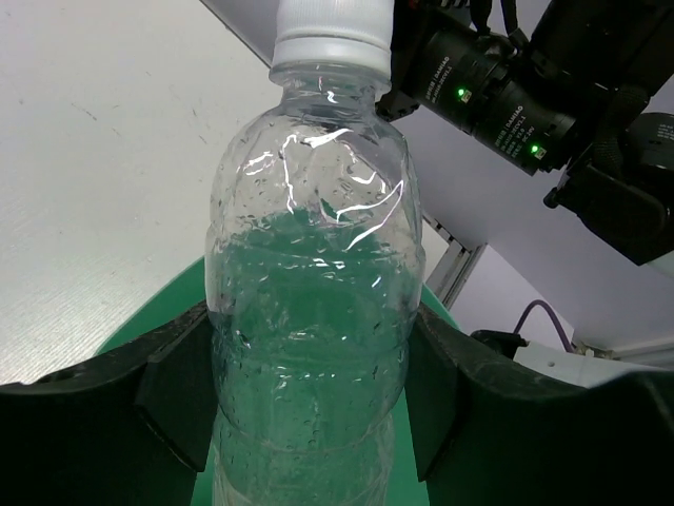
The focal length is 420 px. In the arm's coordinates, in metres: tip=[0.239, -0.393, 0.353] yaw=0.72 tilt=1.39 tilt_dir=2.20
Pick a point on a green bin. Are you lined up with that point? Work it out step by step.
Green bin: pixel (179, 298)
Where the gripper would land if lowered vertically: (314, 303)
Offset right in the image ≈ -0.039 m
Offset up in the image ≈ 0.024 m
Image right, in the arm's axes = (cos(yaw), sin(yaw)) = (cos(0.72), sin(0.72)) = (0.752, 0.659)
Image up, in the arm's axes = (-sin(yaw), cos(yaw)) = (-0.659, 0.752)
Move = offset right · image right + offset up · image up = -0.039 · (0.752, 0.659) + 0.024 · (-0.659, 0.752) = (-0.045, -0.008) m
Goal = tip + move = (0.239, -0.393) + (-0.045, -0.008) = (0.194, -0.401) m
Length of the move = √((-0.045)² + (-0.008)²) = 0.046 m
Lined up (within 0.02 m)? 0.046 ≥ 0.02, so no
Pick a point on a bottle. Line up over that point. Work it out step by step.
Bottle: pixel (311, 285)
Where the gripper would land if lowered vertically: (314, 303)
Offset right in the image ≈ -0.019 m
Offset up in the image ≈ -0.013 m (measured parallel to the ground, though from here the point appears above the landing spot)
Image right, in the arm's axes = (cos(yaw), sin(yaw)) = (cos(0.72), sin(0.72)) = (0.752, 0.659)
Image up, in the arm's axes = (-sin(yaw), cos(yaw)) = (-0.659, 0.752)
Move = offset right · image right + offset up · image up = -0.019 · (0.752, 0.659) + (-0.013) · (-0.659, 0.752) = (-0.006, -0.022) m
Goal = tip + move = (0.239, -0.393) + (-0.006, -0.022) = (0.233, -0.415) m
Length of the move = √((-0.006)² + (-0.022)²) = 0.023 m
Lined up to begin with (within 0.02 m)? 0.023 ≥ 0.02, so no
